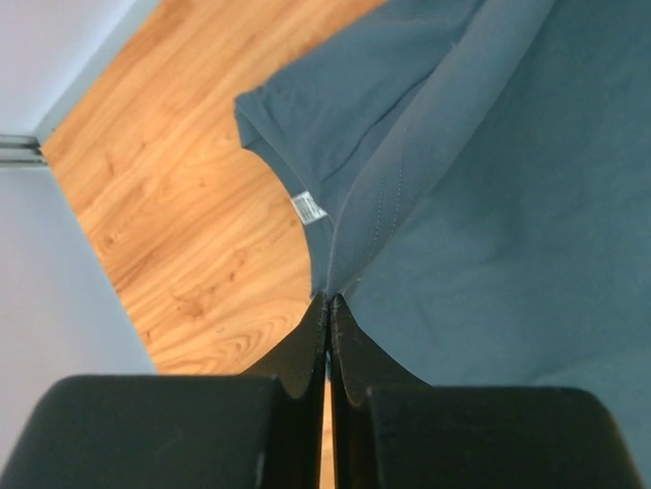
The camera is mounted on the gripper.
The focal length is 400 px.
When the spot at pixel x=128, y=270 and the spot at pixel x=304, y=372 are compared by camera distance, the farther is the spot at pixel x=128, y=270.
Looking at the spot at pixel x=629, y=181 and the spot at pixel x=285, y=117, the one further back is the spot at pixel x=285, y=117.
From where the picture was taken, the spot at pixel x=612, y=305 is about 277 millimetres away.
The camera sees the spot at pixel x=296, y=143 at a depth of 344 millimetres.
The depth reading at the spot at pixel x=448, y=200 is 309 millimetres.
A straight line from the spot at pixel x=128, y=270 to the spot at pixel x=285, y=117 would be 281 millimetres long.
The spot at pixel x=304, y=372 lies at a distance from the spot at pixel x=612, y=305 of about 287 millimetres.
